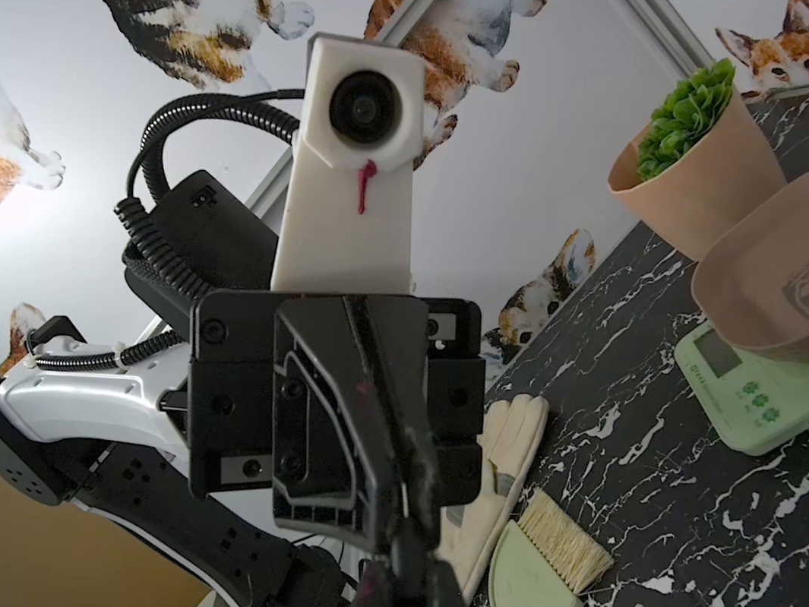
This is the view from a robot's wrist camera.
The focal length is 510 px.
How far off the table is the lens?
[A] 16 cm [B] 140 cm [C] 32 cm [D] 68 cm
[C] 32 cm
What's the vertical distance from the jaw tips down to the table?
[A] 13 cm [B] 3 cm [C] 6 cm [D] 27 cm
[D] 27 cm
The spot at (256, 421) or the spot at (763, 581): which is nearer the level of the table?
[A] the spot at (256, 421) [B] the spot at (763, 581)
[B] the spot at (763, 581)
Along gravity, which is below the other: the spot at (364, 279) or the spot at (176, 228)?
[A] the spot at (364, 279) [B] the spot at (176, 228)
[A] the spot at (364, 279)
